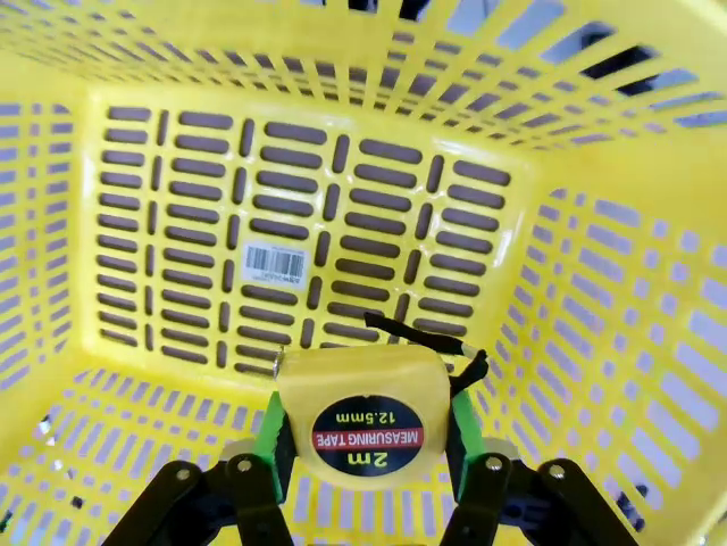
- Please tell me the depth of the round yellow-and-black tape measure at (366, 424) as seen from the camera.
A. 12.3 cm
B. 5.4 cm
C. 8.2 cm
- A.
- Tell me how far into the scene the basket floor at (285, 228) sits, measured from the camera.
A. 23.4 cm
B. 10.9 cm
- A.
- Checking: how far is point (89, 423) from my camera right now?
A. 4.8 cm
B. 9.9 cm
C. 41.9 cm
D. 20.4 cm
- D.
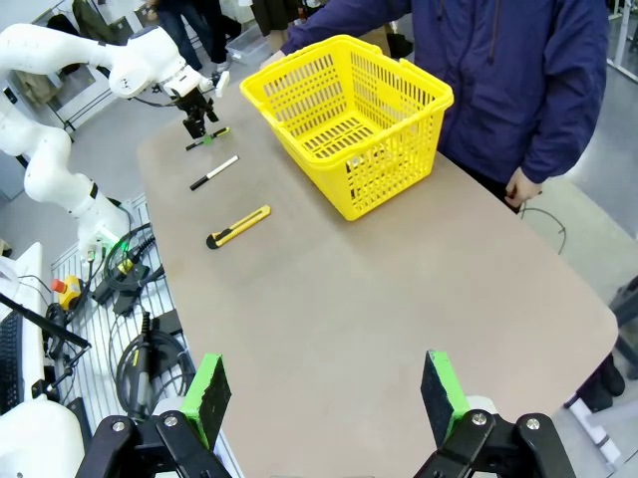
- Please tell me the depth of the basket at (349, 111) as seen from the camera.
A. 34.9 cm
B. 80.0 cm
C. 52.8 cm
D. 121.1 cm
- B.
- Tell me how far into the scene point (309, 40) sits, measured from the camera.
A. 145.4 cm
B. 43.0 cm
C. 23.4 cm
D. 79.0 cm
- D.
- Checking: how far is point (87, 91) from my camera right now?
A. 336.5 cm
B. 162.7 cm
- A.
